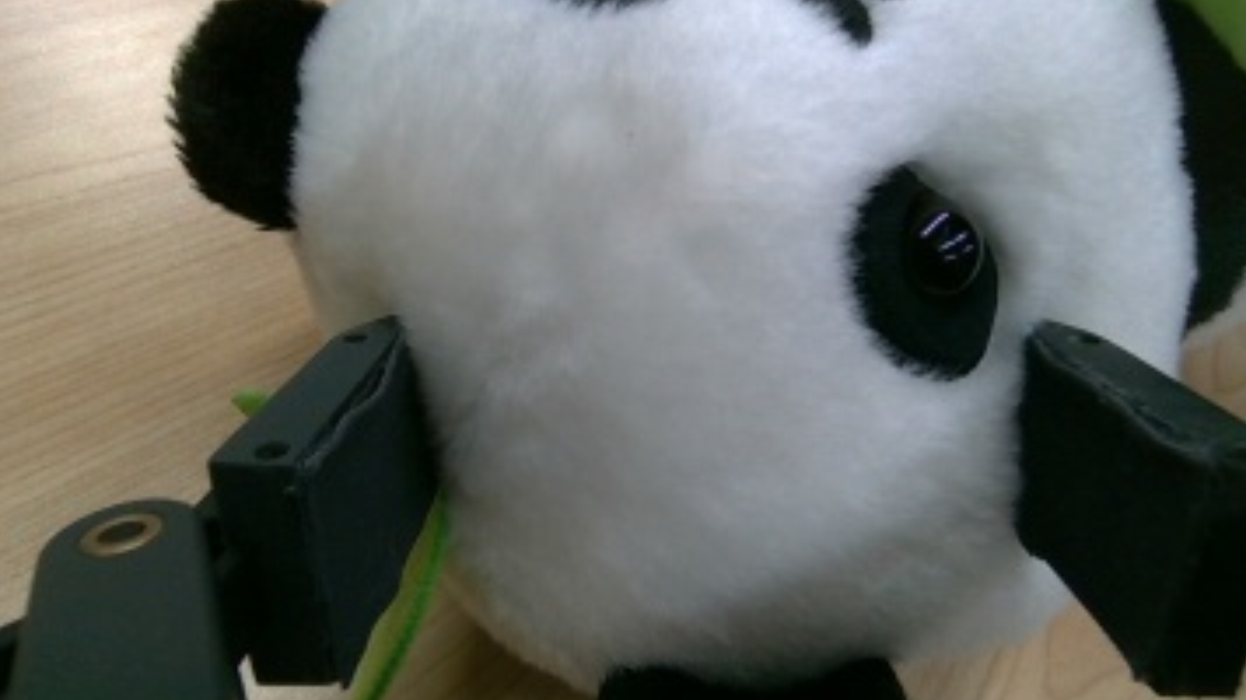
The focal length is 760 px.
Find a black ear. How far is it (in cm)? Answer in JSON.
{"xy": [236, 75], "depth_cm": 9.4}
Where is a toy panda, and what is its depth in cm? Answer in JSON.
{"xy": [719, 173], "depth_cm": 7.2}
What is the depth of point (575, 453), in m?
0.081
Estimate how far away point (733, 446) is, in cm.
7.6
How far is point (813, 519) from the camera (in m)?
0.077
